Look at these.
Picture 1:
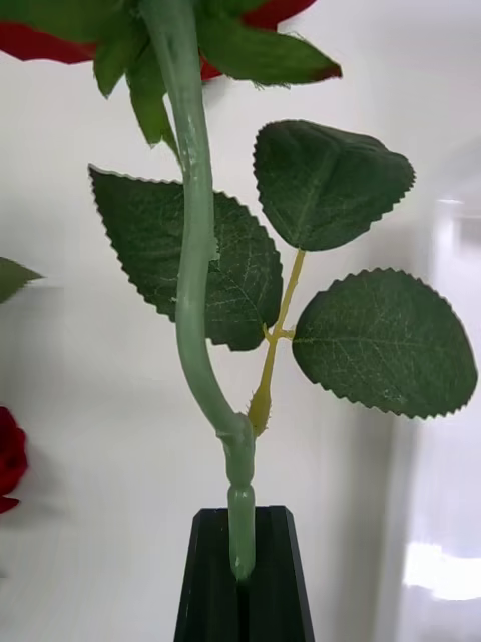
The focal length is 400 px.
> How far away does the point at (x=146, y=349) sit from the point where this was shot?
around 253 millimetres
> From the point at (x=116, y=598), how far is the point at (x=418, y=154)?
around 348 millimetres
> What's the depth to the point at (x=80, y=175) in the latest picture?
around 249 millimetres
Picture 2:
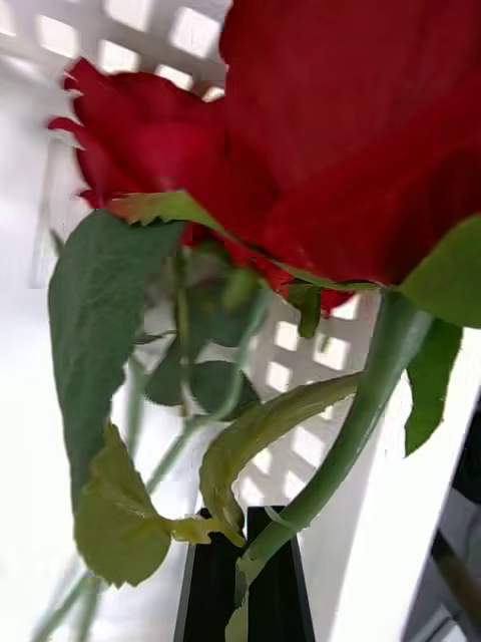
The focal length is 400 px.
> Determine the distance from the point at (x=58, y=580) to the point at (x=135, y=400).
around 115 millimetres
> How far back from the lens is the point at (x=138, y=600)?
around 249 millimetres
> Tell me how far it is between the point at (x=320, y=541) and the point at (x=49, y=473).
around 148 millimetres
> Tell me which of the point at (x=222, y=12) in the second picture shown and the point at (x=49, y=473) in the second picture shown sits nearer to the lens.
the point at (x=222, y=12) in the second picture shown
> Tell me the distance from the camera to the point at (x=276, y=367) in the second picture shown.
around 237 millimetres
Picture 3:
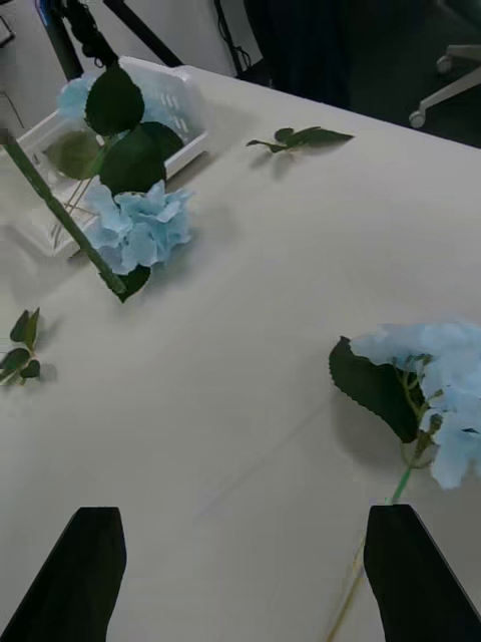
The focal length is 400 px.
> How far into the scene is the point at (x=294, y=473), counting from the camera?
around 341 millimetres
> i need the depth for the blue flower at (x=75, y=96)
around 582 millimetres
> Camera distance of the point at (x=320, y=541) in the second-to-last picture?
around 191 millimetres
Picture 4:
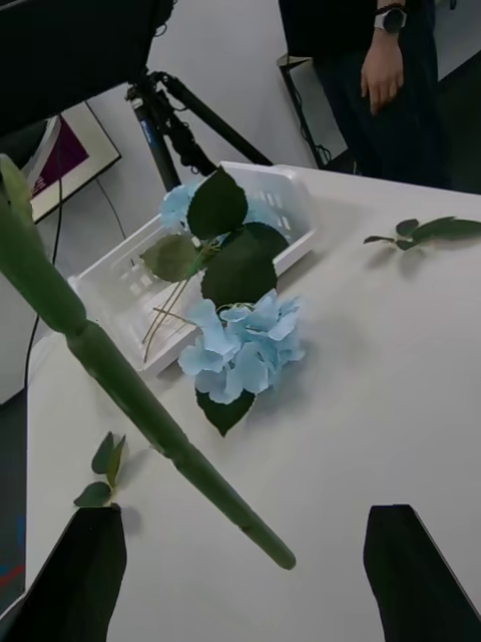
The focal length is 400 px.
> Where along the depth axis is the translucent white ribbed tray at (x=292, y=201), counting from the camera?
around 586 millimetres
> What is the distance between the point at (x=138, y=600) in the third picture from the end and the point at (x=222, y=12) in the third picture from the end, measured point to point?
around 312 millimetres
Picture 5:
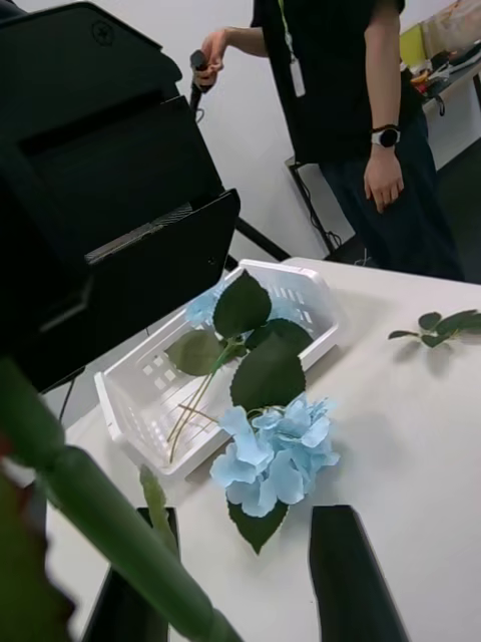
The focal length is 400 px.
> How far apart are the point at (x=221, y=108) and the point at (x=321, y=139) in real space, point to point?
around 1088 millimetres
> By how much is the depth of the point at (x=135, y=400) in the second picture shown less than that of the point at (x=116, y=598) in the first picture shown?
35 millimetres
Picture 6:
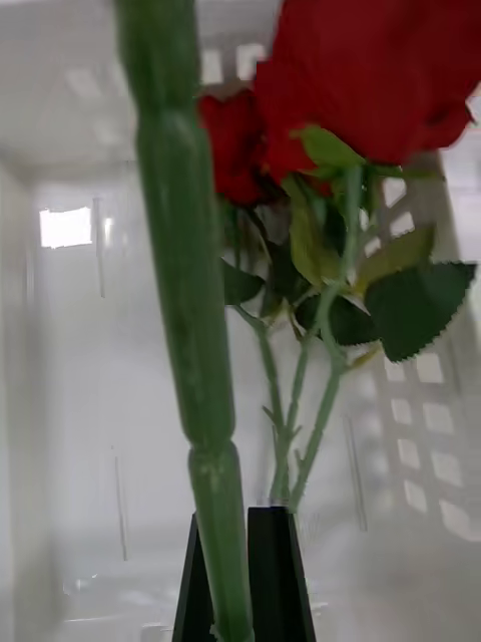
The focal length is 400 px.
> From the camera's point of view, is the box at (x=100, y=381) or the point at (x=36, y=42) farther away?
the box at (x=100, y=381)
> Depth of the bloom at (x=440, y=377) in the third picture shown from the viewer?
around 255 millimetres
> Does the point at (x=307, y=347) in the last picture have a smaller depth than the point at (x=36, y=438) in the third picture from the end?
yes
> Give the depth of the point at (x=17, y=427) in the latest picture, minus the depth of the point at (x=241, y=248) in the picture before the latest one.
-1988 millimetres
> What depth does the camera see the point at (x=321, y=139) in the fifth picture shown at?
around 1142 millimetres
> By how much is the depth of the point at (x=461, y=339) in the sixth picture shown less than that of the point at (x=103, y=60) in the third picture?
829 millimetres
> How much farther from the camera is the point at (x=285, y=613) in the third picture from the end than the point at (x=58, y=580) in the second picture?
63 millimetres
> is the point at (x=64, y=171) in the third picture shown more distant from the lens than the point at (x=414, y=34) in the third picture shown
no
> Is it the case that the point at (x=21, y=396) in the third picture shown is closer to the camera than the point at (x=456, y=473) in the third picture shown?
no
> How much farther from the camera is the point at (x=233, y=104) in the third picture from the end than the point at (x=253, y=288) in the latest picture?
1781 millimetres
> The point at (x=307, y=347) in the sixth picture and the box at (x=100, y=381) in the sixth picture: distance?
around 142 millimetres
